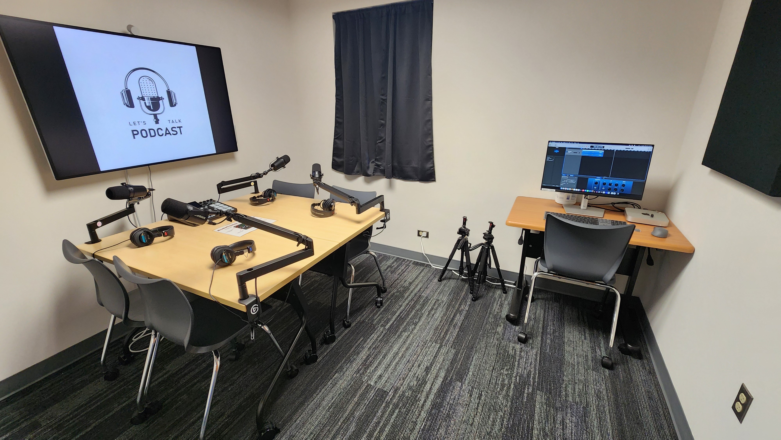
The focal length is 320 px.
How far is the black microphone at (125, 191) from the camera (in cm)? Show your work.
Edge pixels: (105, 191), (151, 190)
Real size across the view ≈ 27.0 cm
Apparent size = sqrt((151 - 105)^2 + (191 - 190)^2) = 46 px
Distance from the camera = focal length * real size / apparent size = 320 * 27.0 / 46 = 187.8 cm
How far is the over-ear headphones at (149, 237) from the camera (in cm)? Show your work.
Edge pixels: (129, 239), (174, 231)
Real size across the view ≈ 25.9 cm
Apparent size = sqrt((174 - 129)^2 + (239 - 231)^2) = 46 px
Distance from the camera = focal length * real size / apparent size = 320 * 25.9 / 46 = 180.2 cm
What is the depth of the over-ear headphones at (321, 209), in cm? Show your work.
Edge pixels: (310, 212), (335, 205)
Real size across the view ≈ 18.3 cm
Apparent size = sqrt((335 - 310)^2 + (212 - 205)^2) = 26 px
Distance from the camera = focal length * real size / apparent size = 320 * 18.3 / 26 = 225.2 cm
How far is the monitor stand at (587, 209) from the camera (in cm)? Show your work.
Edge pixels: (562, 205), (604, 210)
Real size across the view ≈ 31.4 cm
Apparent size = sqrt((604 - 562)^2 + (210 - 205)^2) = 42 px
Distance from the camera = focal length * real size / apparent size = 320 * 31.4 / 42 = 239.2 cm
